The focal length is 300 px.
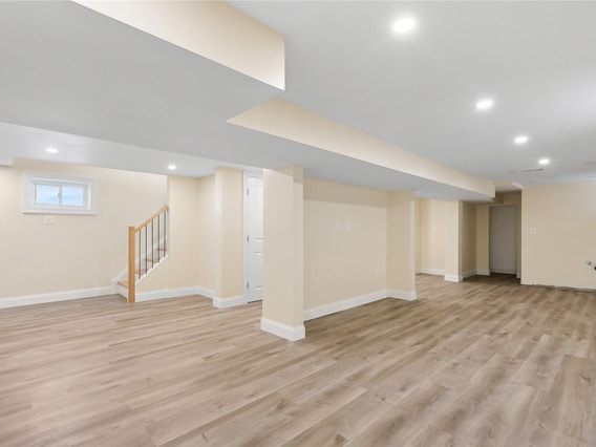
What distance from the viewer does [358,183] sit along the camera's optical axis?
4.99m

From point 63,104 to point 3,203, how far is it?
15.0 ft

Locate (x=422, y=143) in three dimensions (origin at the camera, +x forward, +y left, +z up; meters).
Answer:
(3.80, -1.58, 1.01)

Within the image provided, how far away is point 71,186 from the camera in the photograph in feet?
18.8

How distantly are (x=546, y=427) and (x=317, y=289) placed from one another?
296 centimetres

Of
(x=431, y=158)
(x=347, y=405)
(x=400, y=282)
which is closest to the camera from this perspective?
(x=347, y=405)

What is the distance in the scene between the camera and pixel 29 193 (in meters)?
5.25

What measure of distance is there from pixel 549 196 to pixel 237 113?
26.0 feet

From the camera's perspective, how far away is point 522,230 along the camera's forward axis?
23.9 feet

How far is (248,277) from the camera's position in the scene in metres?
5.53

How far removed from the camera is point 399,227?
593cm

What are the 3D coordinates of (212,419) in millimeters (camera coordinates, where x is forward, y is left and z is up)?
(2128, 595, -1369)

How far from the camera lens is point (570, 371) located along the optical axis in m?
2.78

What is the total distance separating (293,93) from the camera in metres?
2.45

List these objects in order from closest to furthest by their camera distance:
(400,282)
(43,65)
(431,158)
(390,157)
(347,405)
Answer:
(43,65) → (347,405) → (390,157) → (431,158) → (400,282)

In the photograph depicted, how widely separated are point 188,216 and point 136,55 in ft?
16.4

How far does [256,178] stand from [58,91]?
13.2 ft

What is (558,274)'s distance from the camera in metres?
6.79

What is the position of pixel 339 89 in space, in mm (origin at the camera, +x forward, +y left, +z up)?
(2361, -327, 1044)

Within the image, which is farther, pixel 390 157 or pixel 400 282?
pixel 400 282

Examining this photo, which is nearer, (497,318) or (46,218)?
(497,318)

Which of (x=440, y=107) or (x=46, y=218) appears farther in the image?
(x=46, y=218)

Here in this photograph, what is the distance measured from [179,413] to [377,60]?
2788mm
